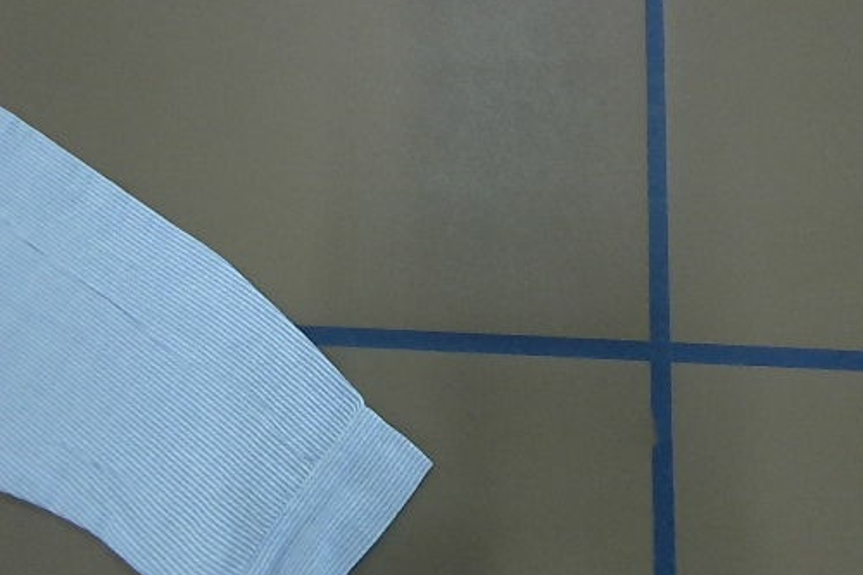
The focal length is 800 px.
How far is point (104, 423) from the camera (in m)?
0.396
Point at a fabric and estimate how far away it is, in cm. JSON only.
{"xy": [87, 363], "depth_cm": 40.5}
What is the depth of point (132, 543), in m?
0.378
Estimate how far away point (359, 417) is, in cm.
39.0
